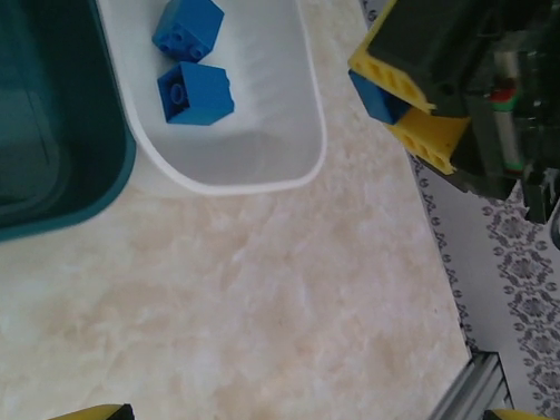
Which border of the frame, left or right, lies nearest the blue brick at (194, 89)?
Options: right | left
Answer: left
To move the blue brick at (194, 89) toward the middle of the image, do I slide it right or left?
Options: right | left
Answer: right
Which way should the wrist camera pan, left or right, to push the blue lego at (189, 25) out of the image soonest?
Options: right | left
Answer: right
